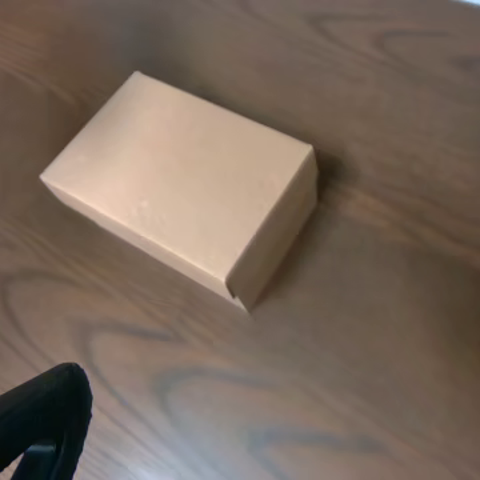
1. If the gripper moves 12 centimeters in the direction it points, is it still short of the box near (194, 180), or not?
yes
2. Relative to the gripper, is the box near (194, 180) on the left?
yes
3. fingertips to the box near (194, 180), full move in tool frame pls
8.3 centimeters left / 3.2 centimeters down / 26.5 centimeters forward
